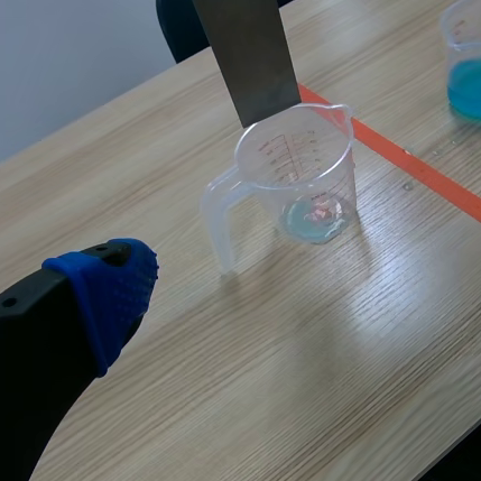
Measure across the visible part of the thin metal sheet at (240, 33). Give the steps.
Actual size ≈ 5.5 cm
Edges: (211, 45), (279, 18)
Apparent size = √((279 − 211)² + (45 − 18)²) = 73 px
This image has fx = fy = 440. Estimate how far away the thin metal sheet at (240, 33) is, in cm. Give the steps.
Depth = focal length × actual size / apparent size = 440 × 5.5 / 73 = 33.2 cm
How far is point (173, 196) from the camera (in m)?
0.472
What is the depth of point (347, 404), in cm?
29.7
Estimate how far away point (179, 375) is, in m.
0.340
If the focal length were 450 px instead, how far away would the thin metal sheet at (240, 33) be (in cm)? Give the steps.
Depth = focal length × actual size / apparent size = 450 × 5.5 / 73 = 33.9 cm
